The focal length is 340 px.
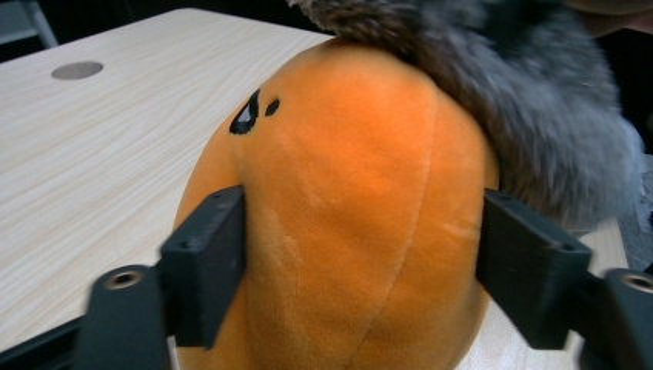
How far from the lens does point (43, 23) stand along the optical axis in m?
1.559

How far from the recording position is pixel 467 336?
8.8 centimetres

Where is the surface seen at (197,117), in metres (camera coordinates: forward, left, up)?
(0.304, 0.117, 0.061)

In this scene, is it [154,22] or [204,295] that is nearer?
[204,295]

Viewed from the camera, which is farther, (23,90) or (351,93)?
(23,90)

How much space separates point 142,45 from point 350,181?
46.7 centimetres

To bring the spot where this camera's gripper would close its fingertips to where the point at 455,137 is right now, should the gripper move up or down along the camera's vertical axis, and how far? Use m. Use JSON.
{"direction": "up", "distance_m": 0.019}

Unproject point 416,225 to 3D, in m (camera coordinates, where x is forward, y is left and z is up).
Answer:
(0.069, -0.019, -0.008)

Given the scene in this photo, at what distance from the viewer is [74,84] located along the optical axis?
1.129 ft

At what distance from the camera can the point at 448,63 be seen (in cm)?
8.7

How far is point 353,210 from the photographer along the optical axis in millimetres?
69

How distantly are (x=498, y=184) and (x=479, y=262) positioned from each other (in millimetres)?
28

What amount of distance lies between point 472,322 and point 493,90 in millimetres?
61

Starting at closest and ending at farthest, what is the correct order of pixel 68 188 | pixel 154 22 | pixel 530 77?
pixel 530 77 < pixel 68 188 < pixel 154 22

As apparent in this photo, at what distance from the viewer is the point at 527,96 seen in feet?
0.294

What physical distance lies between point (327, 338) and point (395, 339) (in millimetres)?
15

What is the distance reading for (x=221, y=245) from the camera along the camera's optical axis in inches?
2.67

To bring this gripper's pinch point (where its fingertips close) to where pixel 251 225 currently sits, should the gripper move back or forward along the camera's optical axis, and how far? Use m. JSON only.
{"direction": "back", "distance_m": 0.033}

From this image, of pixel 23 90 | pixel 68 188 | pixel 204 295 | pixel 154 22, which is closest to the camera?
pixel 204 295

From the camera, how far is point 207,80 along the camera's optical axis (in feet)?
1.176

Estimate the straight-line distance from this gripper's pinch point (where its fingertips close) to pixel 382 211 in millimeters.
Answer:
45

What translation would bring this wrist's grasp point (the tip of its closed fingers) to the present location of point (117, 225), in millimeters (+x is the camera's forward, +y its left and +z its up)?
(96, 141, -18)

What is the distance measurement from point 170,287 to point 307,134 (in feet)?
0.135

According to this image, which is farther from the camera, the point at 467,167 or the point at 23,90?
the point at 23,90

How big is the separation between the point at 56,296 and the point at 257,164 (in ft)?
0.549

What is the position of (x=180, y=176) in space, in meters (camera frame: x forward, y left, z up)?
(0.245, 0.107, 0.006)

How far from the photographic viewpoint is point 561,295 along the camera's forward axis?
0.206ft
